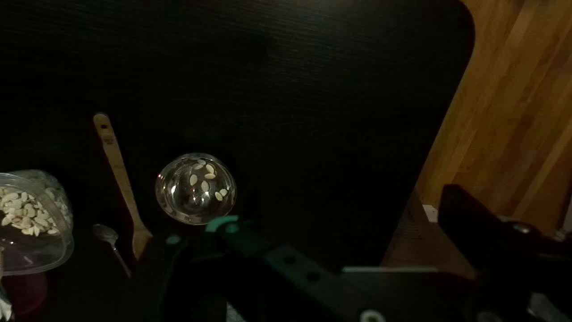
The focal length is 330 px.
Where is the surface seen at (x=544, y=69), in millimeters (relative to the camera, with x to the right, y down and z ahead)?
(1040, -376, 1338)

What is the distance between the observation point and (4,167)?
1.656 ft

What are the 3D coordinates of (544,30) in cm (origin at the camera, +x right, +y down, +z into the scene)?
(98.4, -50.8, 126.1)

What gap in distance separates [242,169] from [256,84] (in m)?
0.148

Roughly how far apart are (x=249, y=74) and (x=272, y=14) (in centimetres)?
8.9

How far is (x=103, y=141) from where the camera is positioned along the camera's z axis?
1.641 ft

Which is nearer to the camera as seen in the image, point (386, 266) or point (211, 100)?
point (211, 100)

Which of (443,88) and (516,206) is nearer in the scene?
(443,88)

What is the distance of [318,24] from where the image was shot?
0.465 m

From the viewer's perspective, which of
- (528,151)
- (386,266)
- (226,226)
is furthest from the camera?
(528,151)

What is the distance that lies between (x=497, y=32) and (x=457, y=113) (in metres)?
0.331

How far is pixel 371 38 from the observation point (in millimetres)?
483

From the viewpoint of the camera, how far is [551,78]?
4.456 ft

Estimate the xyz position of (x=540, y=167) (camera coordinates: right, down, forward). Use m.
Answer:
(1.204, 0.025, 1.568)

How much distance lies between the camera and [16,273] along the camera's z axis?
21.01 inches

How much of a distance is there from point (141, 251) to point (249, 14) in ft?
1.485

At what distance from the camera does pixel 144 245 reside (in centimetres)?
59.8

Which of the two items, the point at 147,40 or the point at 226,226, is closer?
the point at 226,226

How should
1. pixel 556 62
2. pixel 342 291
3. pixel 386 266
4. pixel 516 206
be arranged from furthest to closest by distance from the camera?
1. pixel 516 206
2. pixel 556 62
3. pixel 386 266
4. pixel 342 291

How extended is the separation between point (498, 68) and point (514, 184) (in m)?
0.624

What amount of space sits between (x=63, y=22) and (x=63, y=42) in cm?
2.6

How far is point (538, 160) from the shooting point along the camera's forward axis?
1.550 meters

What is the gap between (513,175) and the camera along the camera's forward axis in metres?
1.577
